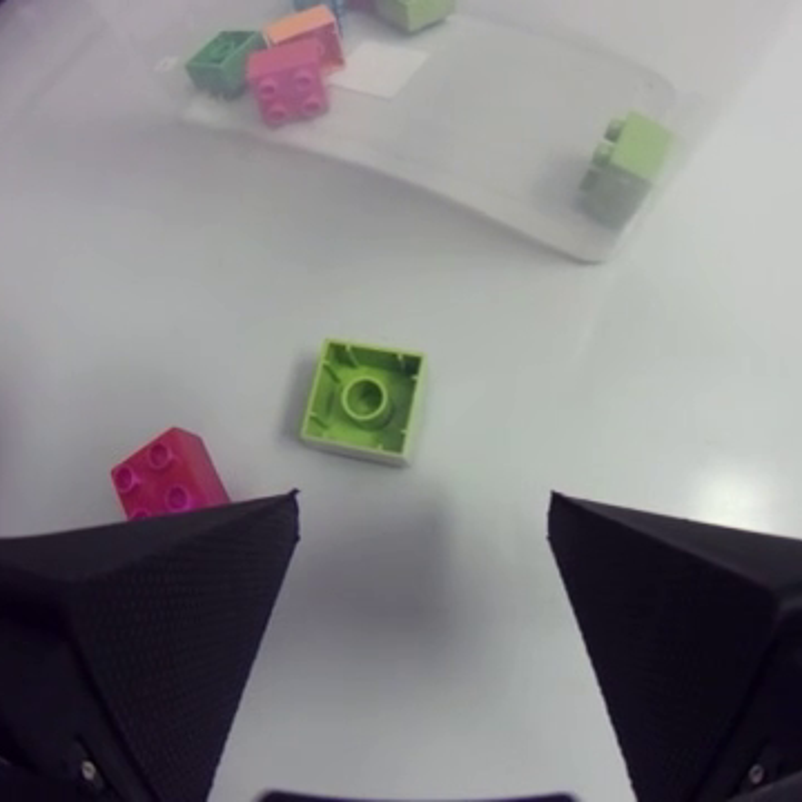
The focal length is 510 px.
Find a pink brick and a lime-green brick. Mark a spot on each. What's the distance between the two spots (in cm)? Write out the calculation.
Pink brick: at (284, 67), depth ≈ 17.8 cm
Lime-green brick: at (364, 402), depth ≈ 15.2 cm
Offset in the image plane ≈ 14.3 cm
Depth offset = 17.8 − 15.2 = 2.6 cm
Distance = √(offset in the image plane² + depth offset²) = √(14.3² + 2.6²) = 14.5 cm
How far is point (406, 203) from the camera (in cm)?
19.2
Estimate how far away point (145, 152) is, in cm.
21.6
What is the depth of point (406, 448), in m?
0.142
